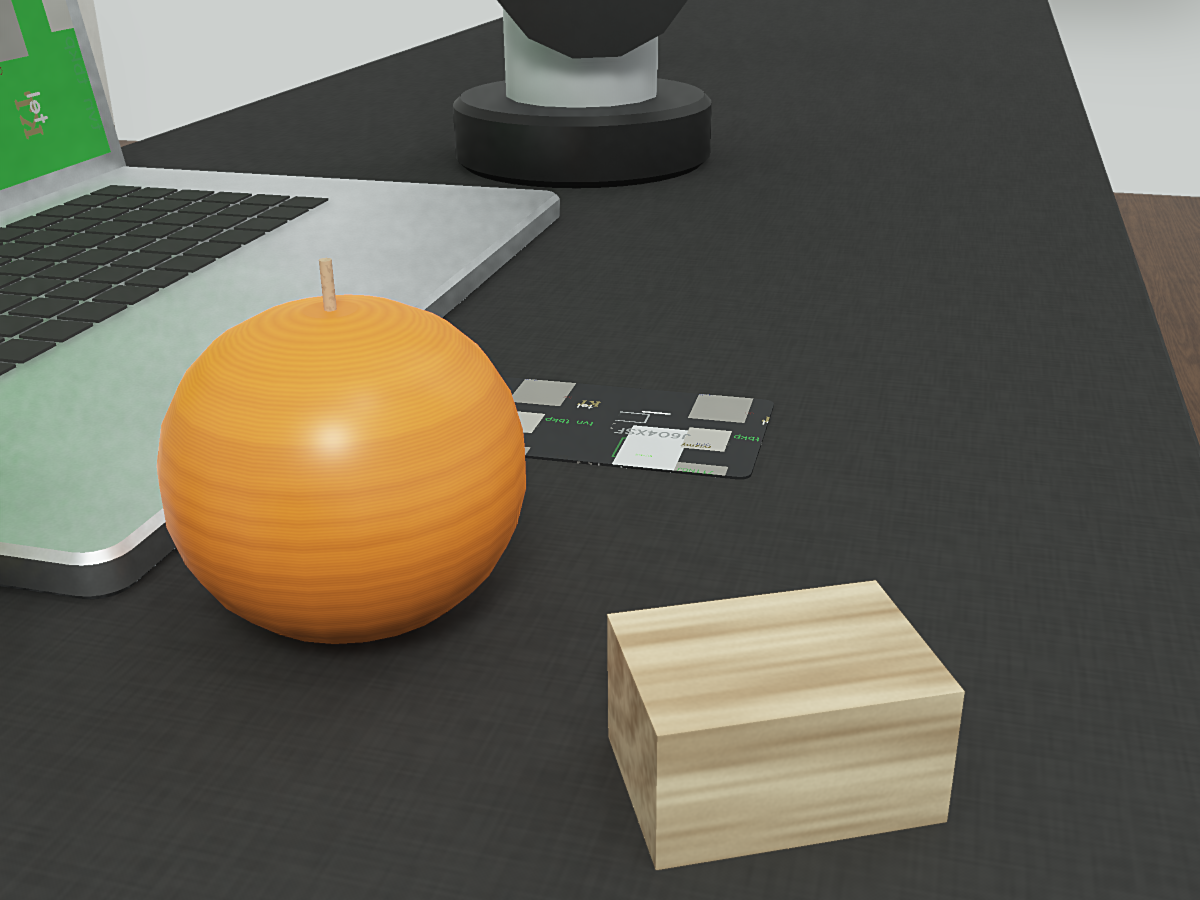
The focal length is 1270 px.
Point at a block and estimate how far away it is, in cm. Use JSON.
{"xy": [778, 722], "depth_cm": 20.1}
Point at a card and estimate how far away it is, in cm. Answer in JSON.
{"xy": [641, 427], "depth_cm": 36.6}
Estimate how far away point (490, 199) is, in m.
0.565
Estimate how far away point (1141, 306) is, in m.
0.461
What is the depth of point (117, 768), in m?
0.233
